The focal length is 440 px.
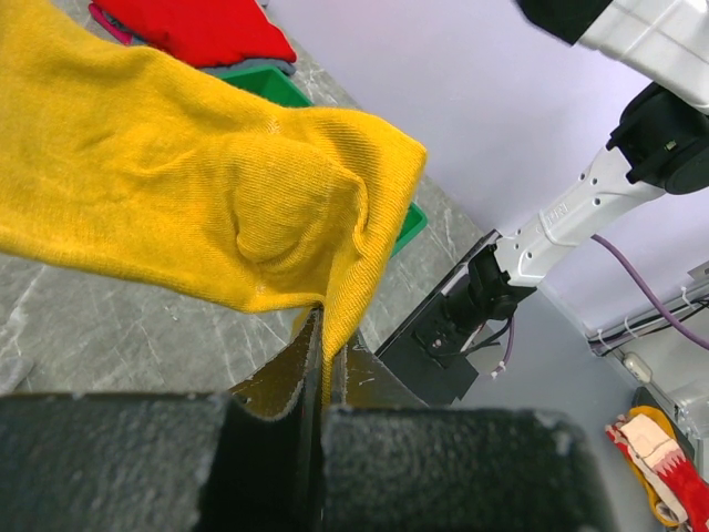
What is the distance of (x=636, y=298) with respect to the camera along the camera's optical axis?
0.80 metres

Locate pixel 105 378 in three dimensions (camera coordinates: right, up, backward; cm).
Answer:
(-23.2, -10.3, -40.4)

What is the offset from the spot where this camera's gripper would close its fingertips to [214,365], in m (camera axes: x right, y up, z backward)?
(-0.142, -0.085, -0.312)

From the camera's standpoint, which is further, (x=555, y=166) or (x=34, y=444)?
(x=555, y=166)

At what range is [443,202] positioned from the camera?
86.0 cm

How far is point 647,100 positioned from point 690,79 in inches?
3.18

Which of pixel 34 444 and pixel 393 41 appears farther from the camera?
pixel 393 41

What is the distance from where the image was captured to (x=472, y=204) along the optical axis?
890mm

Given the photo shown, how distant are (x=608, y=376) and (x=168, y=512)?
940 millimetres

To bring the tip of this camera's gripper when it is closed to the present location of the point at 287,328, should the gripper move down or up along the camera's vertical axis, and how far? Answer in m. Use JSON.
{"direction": "down", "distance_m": 0.055}

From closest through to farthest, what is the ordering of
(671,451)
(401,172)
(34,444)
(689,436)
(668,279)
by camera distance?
(34,444)
(401,172)
(671,451)
(668,279)
(689,436)

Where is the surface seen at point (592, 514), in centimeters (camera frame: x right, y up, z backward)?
(1.6, -1.7, -2.9)

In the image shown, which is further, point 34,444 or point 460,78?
point 460,78

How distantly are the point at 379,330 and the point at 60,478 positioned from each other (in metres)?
0.58

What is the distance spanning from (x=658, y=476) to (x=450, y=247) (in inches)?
19.04

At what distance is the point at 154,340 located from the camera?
17.51 inches

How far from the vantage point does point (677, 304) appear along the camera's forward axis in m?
0.73

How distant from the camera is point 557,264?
0.85m

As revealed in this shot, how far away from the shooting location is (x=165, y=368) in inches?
17.17

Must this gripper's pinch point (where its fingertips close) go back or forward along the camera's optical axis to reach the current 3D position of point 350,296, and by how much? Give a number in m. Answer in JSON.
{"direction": "back", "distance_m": 0.037}

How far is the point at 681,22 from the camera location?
0.28 meters

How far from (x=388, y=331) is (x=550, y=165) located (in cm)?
44.3

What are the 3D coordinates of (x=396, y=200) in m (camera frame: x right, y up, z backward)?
(0.011, 0.018, -0.116)

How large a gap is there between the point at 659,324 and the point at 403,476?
0.91 m

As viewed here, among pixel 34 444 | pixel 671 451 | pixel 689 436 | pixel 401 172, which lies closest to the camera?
pixel 34 444

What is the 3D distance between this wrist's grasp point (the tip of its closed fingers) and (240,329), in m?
0.37

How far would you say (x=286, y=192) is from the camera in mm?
131
